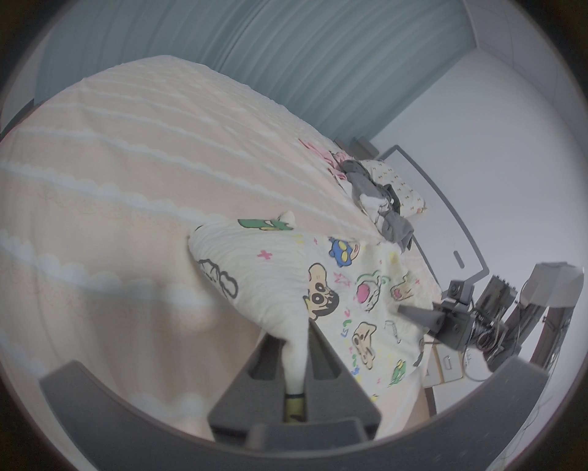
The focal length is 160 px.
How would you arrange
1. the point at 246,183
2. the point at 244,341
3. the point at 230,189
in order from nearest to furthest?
1. the point at 244,341
2. the point at 230,189
3. the point at 246,183

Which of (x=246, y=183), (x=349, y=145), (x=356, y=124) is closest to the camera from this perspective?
(x=246, y=183)

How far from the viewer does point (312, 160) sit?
476 mm

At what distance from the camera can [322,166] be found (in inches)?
19.61

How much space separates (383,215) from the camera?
1.738ft

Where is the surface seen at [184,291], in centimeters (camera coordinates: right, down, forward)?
(-8.0, 4.1, 9.9)

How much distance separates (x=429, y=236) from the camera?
1096 millimetres

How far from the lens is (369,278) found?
0.588 ft

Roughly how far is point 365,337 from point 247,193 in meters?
0.218

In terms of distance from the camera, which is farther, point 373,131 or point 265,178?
point 373,131

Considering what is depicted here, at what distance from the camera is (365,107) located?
1.247 meters

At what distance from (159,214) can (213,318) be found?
10.0 centimetres

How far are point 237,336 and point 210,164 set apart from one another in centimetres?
20.3

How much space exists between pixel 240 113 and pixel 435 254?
157.2 cm

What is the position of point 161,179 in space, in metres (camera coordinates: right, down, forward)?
(-0.136, -0.058, 0.130)

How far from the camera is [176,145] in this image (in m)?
0.164

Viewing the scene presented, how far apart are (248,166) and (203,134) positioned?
0.095m

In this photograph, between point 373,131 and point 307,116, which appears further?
point 373,131

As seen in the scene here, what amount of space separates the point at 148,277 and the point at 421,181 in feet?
5.822

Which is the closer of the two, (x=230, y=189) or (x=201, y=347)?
(x=201, y=347)

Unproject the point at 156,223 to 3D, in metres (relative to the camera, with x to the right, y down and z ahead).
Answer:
(-0.116, -0.010, 0.108)

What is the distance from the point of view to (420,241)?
1149 mm

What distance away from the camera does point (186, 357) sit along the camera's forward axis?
7.5 centimetres
